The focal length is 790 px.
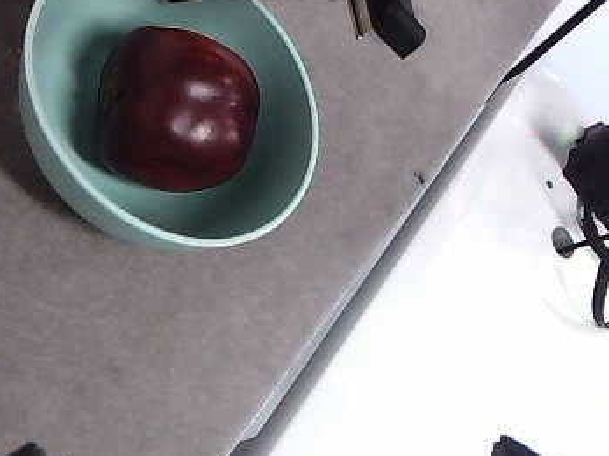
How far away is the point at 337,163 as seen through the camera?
0.407 m

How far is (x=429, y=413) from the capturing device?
393mm

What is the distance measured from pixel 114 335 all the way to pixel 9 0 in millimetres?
144

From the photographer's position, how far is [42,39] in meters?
0.297

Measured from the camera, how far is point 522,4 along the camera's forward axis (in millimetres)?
543

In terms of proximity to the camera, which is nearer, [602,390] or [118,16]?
[118,16]

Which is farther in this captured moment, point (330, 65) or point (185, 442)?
point (330, 65)

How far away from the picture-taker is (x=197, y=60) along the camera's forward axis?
0.295 m

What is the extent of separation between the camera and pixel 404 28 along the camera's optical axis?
27.0 centimetres

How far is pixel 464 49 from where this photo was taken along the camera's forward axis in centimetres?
49.4

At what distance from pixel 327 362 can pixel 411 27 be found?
0.164 m

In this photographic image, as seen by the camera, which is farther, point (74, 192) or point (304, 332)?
point (304, 332)

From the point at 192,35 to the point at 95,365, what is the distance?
0.432ft

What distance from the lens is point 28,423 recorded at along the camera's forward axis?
283 millimetres

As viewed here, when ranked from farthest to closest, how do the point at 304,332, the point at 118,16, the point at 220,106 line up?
the point at 304,332, the point at 118,16, the point at 220,106

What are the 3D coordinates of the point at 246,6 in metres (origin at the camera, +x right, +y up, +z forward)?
(-0.024, 0.090, 0.329)

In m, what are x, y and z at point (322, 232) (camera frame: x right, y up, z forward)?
(0.009, -0.002, 0.388)

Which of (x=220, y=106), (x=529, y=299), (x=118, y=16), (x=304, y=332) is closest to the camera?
(x=220, y=106)

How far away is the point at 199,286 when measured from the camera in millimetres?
341

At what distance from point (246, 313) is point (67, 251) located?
8.4cm

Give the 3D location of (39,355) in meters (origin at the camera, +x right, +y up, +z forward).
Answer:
(-0.099, -0.048, 0.292)

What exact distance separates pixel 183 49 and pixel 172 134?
0.103ft

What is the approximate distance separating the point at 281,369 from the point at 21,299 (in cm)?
11.8
